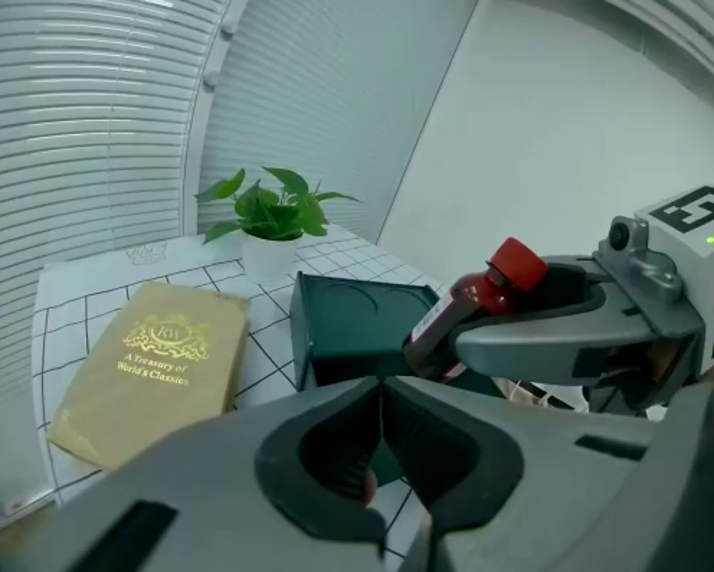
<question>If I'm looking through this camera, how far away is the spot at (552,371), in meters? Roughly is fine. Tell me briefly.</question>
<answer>The camera sees the spot at (552,371) at a depth of 0.07 meters.</answer>
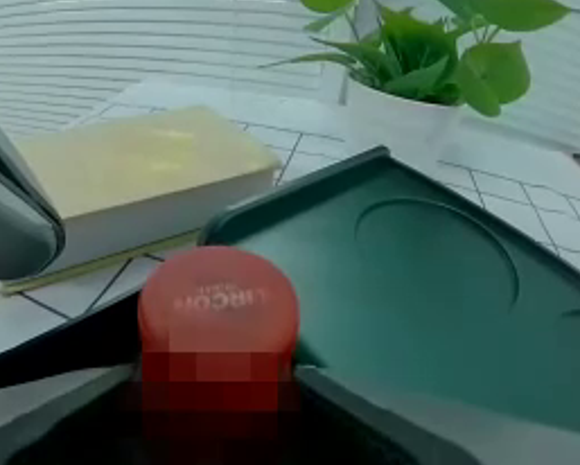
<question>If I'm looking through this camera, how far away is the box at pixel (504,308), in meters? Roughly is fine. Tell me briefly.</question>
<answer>The camera sees the box at pixel (504,308) at a depth of 0.14 meters.</answer>
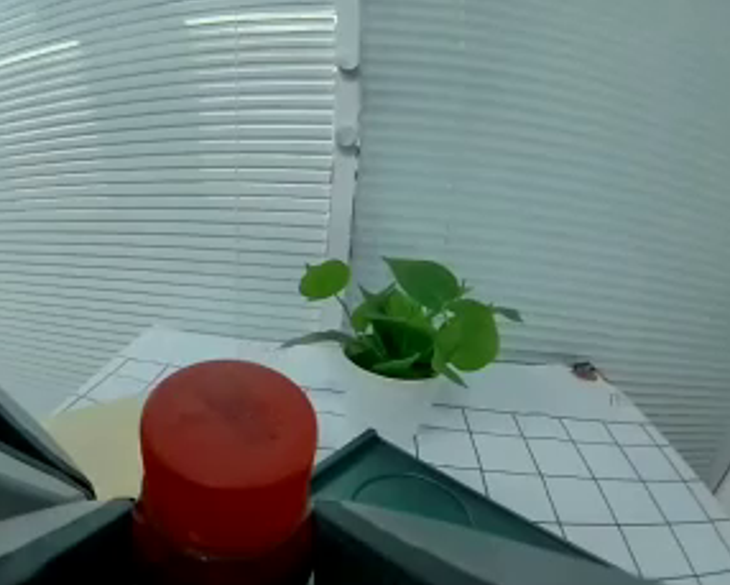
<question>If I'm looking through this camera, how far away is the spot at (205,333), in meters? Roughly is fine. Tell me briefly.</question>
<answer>The camera sees the spot at (205,333) at a depth of 0.63 meters.</answer>
